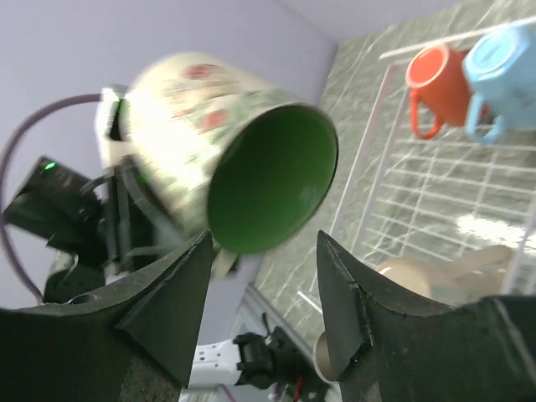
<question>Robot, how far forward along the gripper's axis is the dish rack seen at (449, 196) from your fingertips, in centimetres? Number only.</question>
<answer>24.4</answer>
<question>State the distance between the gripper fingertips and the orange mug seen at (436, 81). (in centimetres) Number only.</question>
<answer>35.8</answer>
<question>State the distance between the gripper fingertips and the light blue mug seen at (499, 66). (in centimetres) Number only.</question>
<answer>32.4</answer>
